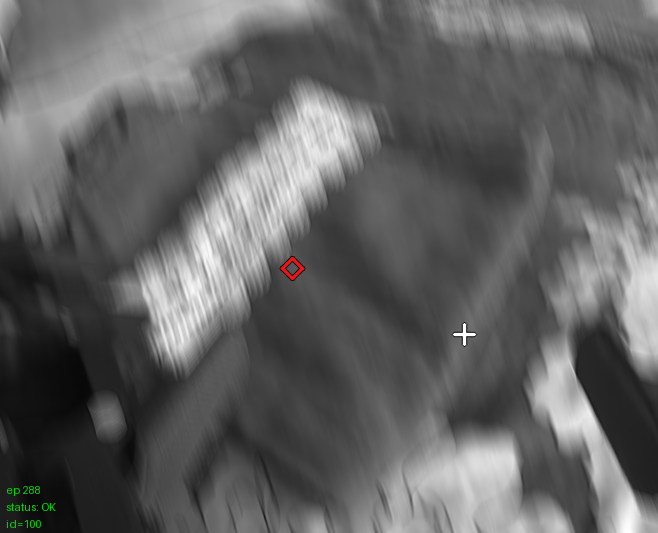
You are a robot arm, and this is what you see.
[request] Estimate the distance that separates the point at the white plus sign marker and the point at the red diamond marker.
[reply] Around 9.2 cm
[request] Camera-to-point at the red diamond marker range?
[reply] Around 23.0 cm
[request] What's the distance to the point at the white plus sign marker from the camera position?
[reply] Around 18.5 cm
